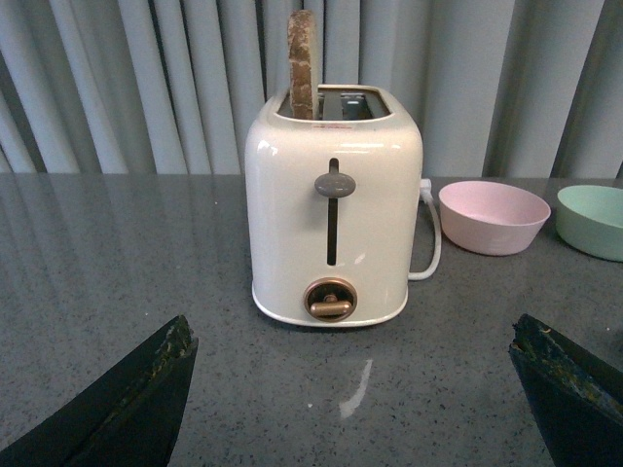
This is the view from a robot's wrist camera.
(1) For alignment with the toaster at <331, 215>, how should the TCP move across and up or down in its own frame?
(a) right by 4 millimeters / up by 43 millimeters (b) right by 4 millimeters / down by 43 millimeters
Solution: b
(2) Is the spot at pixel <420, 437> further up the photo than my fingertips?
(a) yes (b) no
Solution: b
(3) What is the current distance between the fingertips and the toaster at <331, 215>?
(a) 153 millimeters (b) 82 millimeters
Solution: a
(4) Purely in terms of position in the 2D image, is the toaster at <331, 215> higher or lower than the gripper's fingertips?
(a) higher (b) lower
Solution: a
